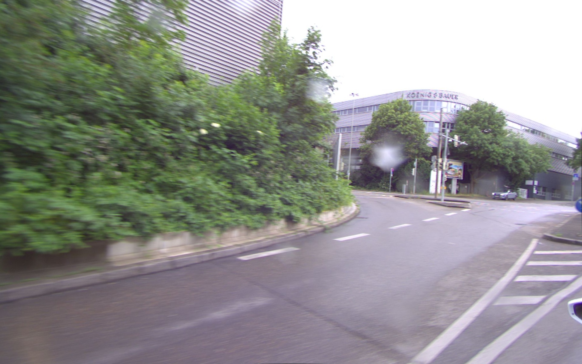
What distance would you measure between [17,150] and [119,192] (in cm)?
184

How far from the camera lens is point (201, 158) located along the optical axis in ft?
25.6

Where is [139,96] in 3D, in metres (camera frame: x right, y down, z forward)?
(-3.61, -1.98, 7.02)

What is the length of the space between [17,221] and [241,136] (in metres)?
5.41

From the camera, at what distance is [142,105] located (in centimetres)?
706

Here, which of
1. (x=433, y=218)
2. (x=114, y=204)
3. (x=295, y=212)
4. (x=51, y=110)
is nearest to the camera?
(x=114, y=204)

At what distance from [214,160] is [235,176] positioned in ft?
3.36

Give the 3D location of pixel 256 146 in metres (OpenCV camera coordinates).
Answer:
(-1.10, -1.11, 9.00)

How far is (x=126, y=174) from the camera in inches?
251

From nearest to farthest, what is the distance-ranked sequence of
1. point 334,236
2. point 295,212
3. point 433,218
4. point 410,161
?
point 334,236
point 295,212
point 433,218
point 410,161

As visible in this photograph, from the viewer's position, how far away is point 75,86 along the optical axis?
6.25m

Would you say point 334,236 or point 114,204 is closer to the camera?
point 114,204

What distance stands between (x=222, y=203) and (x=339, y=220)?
4797 mm

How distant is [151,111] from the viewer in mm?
7264

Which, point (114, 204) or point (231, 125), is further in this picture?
point (231, 125)

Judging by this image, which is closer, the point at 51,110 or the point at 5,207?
the point at 5,207

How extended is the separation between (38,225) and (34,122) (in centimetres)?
226

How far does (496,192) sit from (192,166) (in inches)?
1954

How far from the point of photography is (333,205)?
11.7 meters

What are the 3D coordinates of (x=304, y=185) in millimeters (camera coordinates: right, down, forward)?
(425, 60, 11589)

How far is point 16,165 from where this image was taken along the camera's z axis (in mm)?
5062

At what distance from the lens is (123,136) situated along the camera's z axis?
6.45 m

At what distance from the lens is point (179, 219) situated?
5.74 metres
